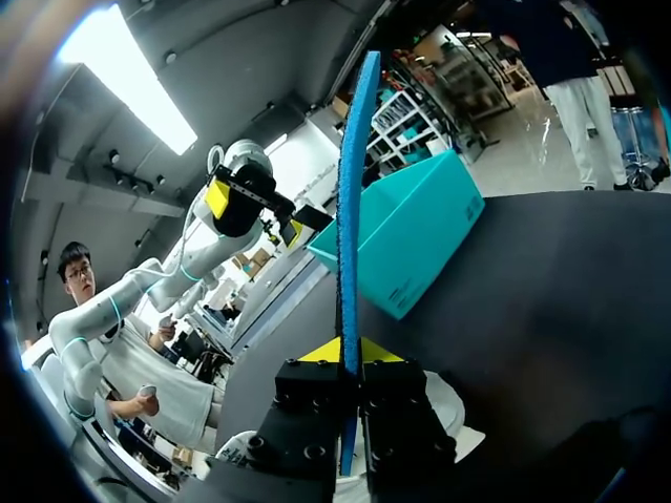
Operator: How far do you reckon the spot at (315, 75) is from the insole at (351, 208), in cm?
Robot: I'd say 478.7 cm.
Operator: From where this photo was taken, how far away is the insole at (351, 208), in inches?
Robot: Depth: 2.9 in.
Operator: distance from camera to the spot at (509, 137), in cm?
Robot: Estimated at 212.0 cm.
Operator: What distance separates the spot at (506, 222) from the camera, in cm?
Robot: It's roughly 29.5 cm from the lens.
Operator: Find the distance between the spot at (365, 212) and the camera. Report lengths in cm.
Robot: The depth is 68.4 cm.
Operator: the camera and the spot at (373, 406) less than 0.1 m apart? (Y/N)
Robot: Y
